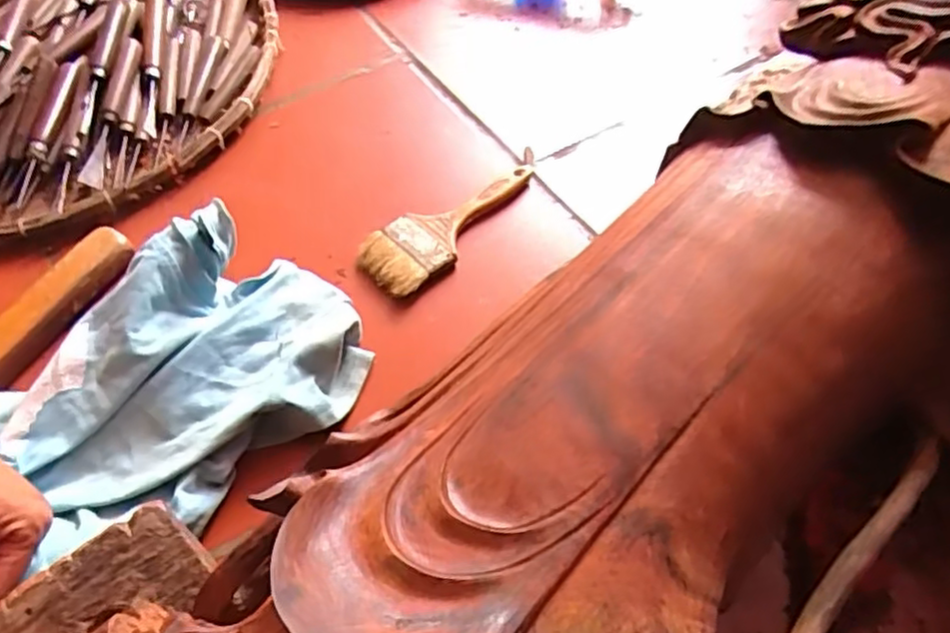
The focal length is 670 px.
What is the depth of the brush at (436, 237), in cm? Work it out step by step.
Edge pixels: (363, 274), (533, 169)
Actual size parallel to the image plane ≈ 17.5 cm
Size in pixels = √((533 - 363)² + (274 - 169)²) = 200 px
Depth = focal length × actual size / size in pixels = 670 × 17.5 / 200 = 58.6 cm
